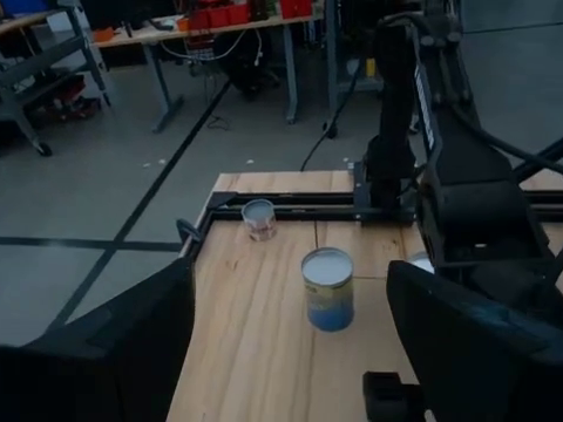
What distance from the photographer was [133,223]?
7.813 feet

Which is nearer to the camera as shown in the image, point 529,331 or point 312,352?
point 529,331

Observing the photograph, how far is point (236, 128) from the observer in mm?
3316

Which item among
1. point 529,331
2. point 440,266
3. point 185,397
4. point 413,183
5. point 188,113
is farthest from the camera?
point 188,113

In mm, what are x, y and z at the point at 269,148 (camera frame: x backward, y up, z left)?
(-2958, 487, 99)

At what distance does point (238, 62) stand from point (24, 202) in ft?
7.016

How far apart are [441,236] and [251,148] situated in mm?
2763

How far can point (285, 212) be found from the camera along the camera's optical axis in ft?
2.666

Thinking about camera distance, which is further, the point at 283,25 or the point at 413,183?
the point at 283,25

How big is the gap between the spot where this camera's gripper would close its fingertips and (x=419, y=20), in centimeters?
36.3

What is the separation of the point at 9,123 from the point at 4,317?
251.9 cm

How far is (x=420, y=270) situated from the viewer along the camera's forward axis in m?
0.100

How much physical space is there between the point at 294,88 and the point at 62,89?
2425 mm

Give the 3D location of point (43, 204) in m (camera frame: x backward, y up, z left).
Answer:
(-2.675, 0.048, 1.726)

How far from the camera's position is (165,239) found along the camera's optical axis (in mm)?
2205

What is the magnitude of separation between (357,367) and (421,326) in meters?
0.468

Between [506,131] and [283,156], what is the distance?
1.555m

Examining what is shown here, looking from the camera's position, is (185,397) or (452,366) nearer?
(452,366)

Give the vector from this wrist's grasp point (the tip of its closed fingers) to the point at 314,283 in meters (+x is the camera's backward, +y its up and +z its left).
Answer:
(-0.383, -0.073, -0.037)

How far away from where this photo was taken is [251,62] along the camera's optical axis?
3.487 m

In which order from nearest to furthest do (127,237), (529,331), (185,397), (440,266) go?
(529,331) → (440,266) → (185,397) → (127,237)

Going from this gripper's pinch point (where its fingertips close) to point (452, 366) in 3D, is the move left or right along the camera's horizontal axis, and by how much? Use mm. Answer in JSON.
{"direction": "right", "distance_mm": 30}

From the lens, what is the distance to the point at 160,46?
140.31 inches

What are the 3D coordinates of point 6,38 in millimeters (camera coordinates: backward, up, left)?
(-3327, 1571, 2496)

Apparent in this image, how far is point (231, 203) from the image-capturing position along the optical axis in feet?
2.824

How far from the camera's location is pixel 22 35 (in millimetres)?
3354

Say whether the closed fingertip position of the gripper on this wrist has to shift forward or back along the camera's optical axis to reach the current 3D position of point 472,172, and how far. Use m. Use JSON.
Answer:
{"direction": "forward", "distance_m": 0.193}
